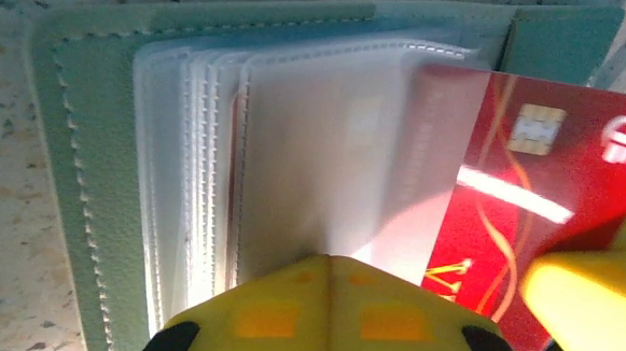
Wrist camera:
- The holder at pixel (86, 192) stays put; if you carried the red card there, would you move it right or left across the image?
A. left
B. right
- A
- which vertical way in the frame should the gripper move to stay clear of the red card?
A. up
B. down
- B
